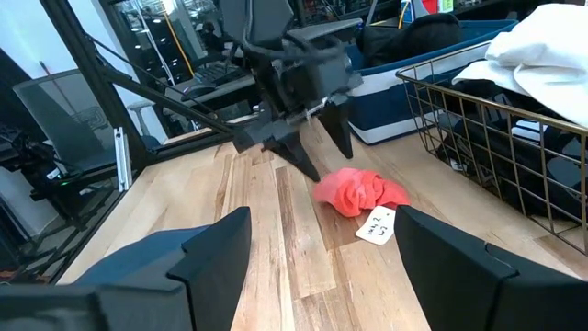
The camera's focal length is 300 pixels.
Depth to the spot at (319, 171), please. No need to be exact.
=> I'd estimate 19in.
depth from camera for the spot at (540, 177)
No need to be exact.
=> That's 10in.
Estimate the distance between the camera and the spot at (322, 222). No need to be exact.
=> That's 14in.
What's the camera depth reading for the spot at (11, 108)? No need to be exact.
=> Somewhere near 84in.
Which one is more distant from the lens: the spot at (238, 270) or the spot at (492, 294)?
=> the spot at (238, 270)
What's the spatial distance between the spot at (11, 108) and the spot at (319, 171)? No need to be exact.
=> That's roughly 107in.
